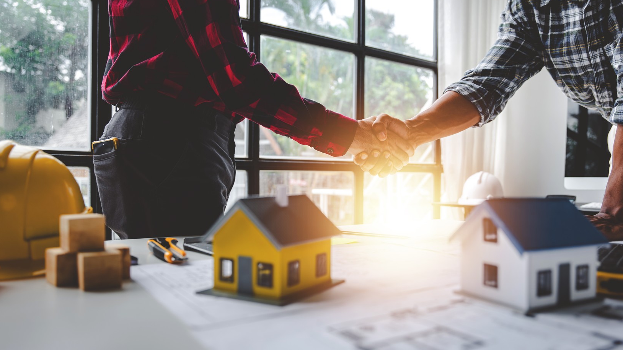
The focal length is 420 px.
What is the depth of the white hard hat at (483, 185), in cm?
225.2
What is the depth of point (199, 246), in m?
0.703
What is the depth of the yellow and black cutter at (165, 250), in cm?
61.9
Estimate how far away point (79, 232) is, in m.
0.470
